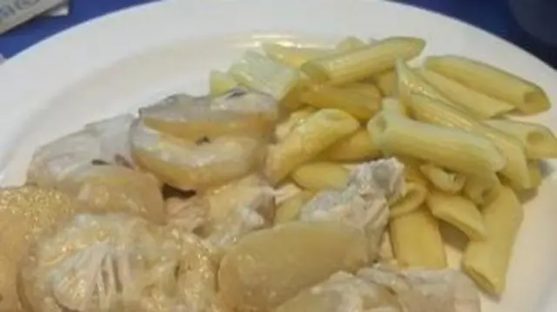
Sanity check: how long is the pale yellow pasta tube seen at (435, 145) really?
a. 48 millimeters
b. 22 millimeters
a.
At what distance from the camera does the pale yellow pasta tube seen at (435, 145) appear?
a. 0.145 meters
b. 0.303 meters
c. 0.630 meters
c.
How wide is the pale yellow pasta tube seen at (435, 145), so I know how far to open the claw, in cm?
1.2 centimeters.
